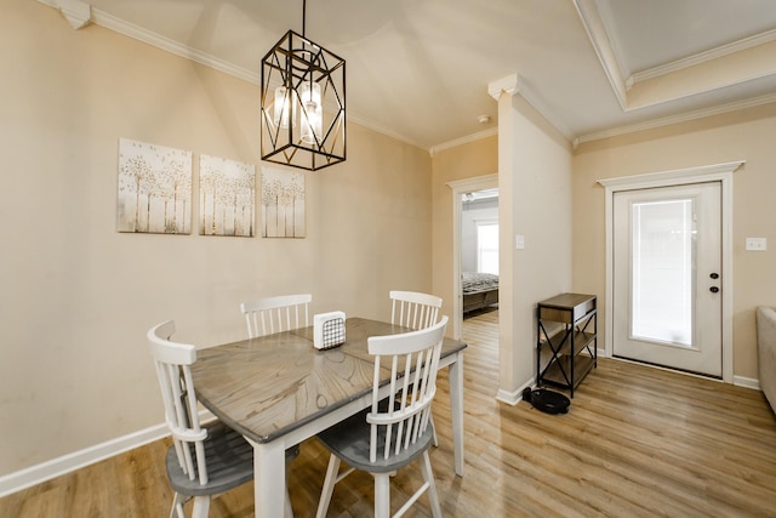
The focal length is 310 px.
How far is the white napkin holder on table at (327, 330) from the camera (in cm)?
163.5
